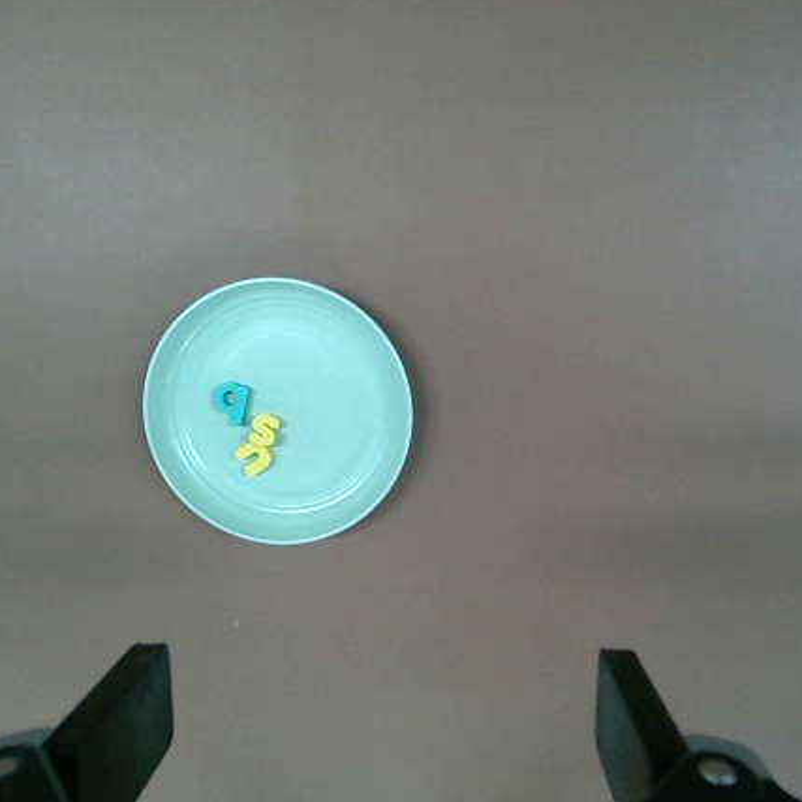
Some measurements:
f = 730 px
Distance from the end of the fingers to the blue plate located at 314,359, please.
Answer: 39.9 centimeters
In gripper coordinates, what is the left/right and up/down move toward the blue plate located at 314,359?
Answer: left 7.8 centimeters, then up 4.6 centimeters
